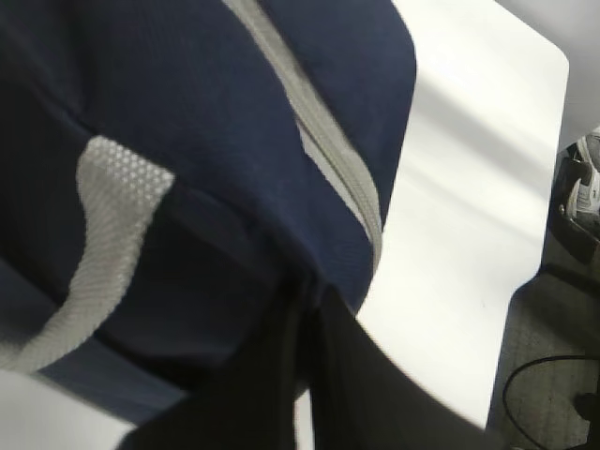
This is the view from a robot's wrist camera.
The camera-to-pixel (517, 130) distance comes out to 496 mm.
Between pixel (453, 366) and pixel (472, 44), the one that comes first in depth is pixel (453, 366).
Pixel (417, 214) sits 383 mm from the camera.
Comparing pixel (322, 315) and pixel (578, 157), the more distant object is pixel (578, 157).
